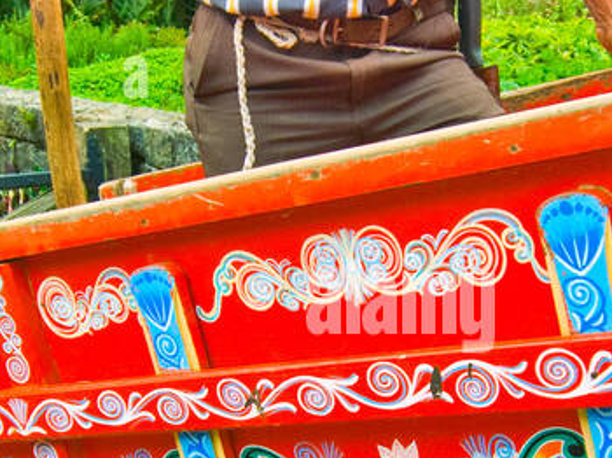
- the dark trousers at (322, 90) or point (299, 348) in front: Point (299, 348).
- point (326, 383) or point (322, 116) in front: Point (326, 383).
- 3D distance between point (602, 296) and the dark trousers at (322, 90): 2.8 feet.
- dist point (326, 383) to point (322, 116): 2.4 feet.
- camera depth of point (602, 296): 3.8 feet.
